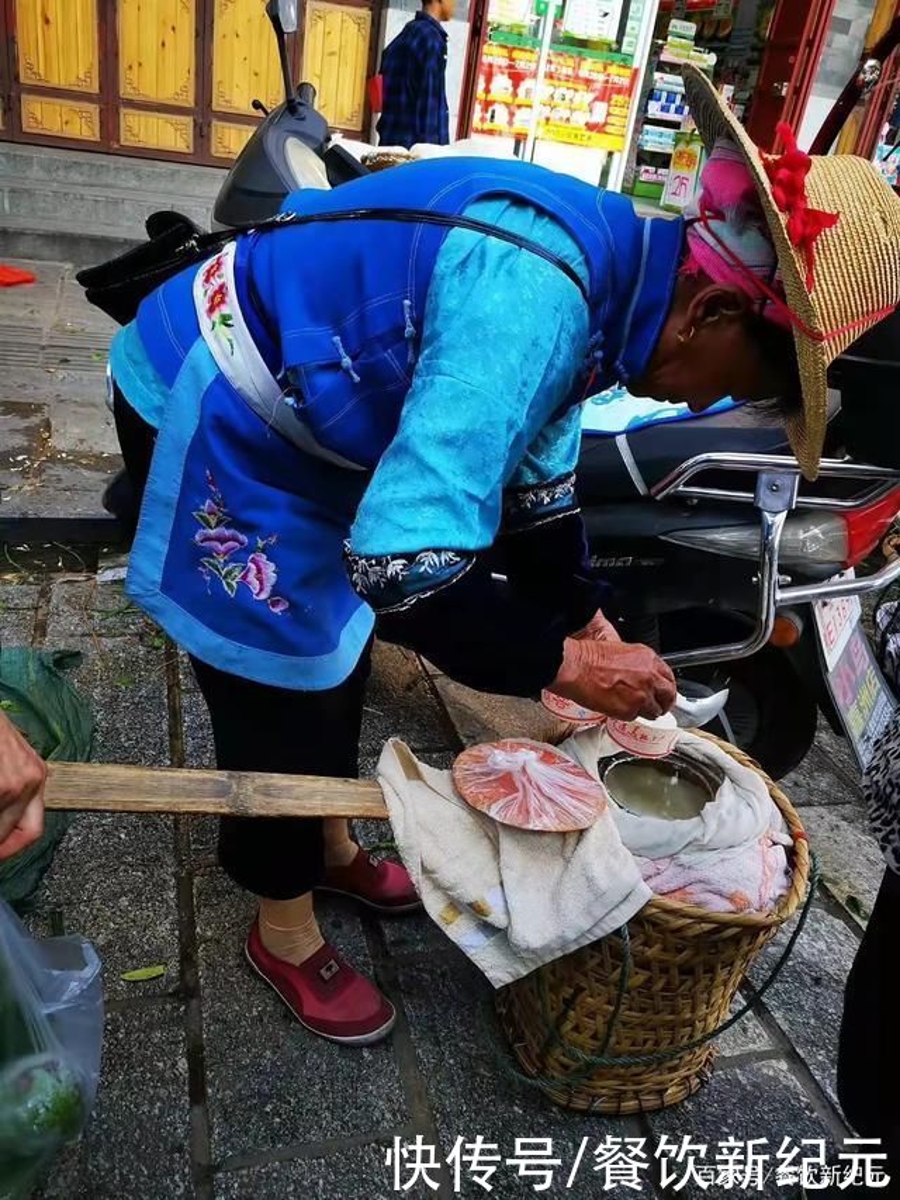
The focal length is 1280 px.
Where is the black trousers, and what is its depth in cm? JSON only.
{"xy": [266, 736], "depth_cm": 146.0}
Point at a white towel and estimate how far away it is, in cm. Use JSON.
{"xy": [505, 874], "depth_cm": 137.4}
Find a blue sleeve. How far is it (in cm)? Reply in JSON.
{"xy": [473, 401], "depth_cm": 109.5}
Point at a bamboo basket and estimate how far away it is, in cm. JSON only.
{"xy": [643, 996], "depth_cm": 141.3}
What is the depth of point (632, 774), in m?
1.590
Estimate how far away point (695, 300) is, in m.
1.190
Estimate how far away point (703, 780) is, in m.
1.570
